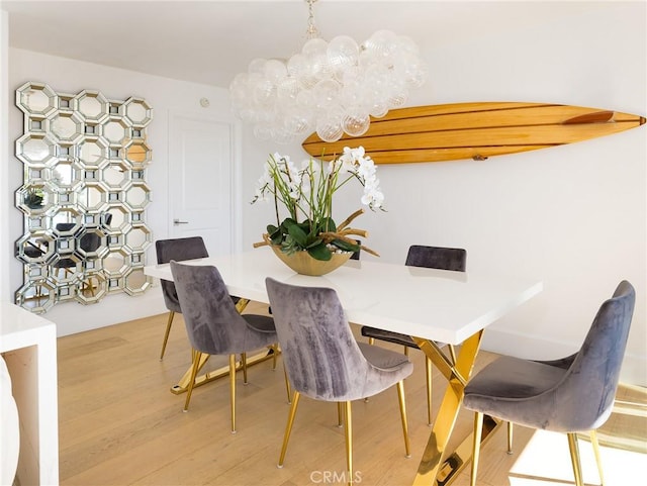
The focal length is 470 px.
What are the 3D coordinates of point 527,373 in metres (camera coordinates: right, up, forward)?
(0.87, -0.55, 2.00)

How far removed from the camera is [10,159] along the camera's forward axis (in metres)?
3.73

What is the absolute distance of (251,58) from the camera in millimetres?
4039

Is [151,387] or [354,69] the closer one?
[354,69]

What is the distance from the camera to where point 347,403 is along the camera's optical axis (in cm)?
197

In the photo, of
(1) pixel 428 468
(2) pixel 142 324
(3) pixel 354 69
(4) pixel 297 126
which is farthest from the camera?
(2) pixel 142 324

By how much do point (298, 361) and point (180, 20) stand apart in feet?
8.18

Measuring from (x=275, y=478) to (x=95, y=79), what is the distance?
12.3 feet

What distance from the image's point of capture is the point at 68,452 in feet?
7.41

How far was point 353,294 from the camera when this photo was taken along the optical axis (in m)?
2.16

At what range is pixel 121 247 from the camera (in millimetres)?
4441

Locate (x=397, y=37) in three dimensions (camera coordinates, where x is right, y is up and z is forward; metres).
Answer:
(0.38, 1.05, 2.40)

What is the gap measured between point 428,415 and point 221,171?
12.0 ft

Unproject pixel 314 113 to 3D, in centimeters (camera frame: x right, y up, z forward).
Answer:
(-5, 73, 267)

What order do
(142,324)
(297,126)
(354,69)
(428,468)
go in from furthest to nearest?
(142,324) > (297,126) > (354,69) > (428,468)

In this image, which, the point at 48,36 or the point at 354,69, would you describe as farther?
the point at 48,36

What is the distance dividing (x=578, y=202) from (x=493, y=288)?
58.7 inches

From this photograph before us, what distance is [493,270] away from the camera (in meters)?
3.77

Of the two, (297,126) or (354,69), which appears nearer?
(354,69)

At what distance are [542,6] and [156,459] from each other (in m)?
3.49

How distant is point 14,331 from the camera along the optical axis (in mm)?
1469

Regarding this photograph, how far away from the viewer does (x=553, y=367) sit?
2100 millimetres

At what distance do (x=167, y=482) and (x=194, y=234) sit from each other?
130 inches
